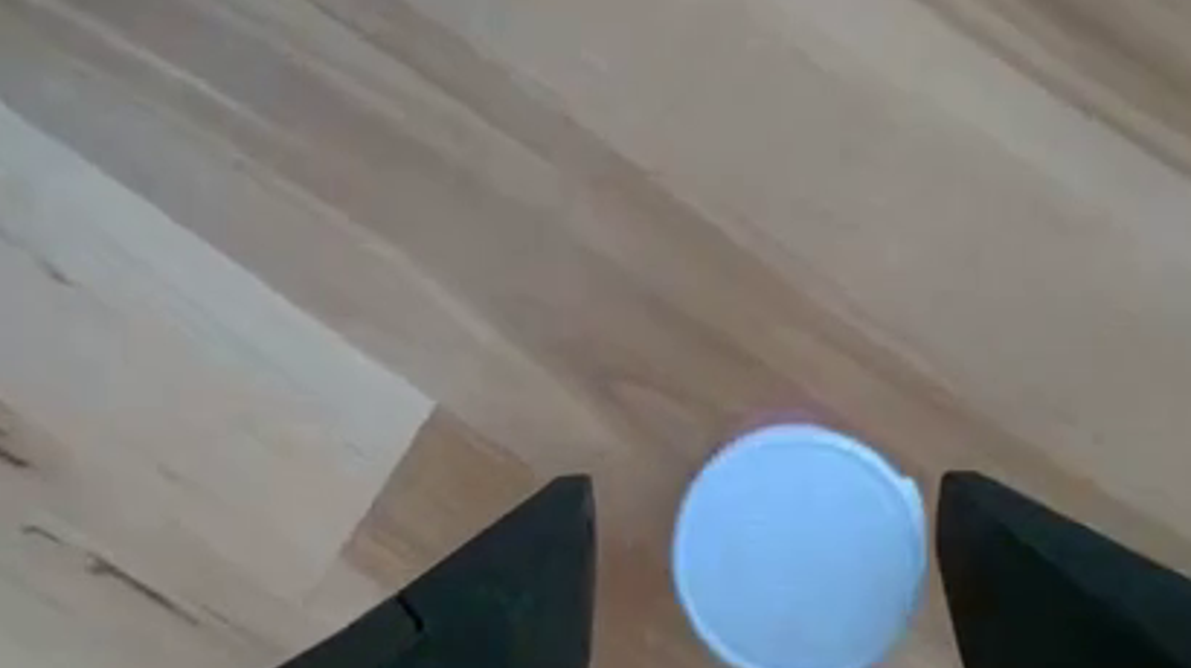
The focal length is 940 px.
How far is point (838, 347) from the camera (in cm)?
16.1
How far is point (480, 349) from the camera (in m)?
0.164
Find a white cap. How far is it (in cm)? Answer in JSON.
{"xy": [800, 532], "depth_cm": 9.9}
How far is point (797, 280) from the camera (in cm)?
16.1
